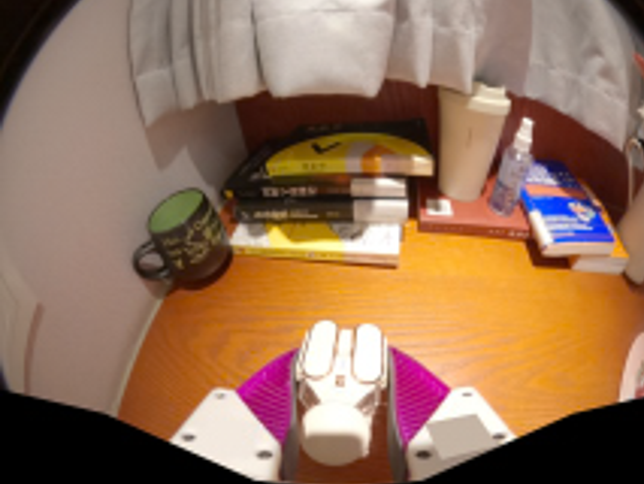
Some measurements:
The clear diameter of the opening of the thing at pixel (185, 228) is 0.073 meters.
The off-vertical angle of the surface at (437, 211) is 87°.
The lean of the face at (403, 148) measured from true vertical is 87°.
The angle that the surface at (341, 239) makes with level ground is 8°.
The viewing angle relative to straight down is 46°.
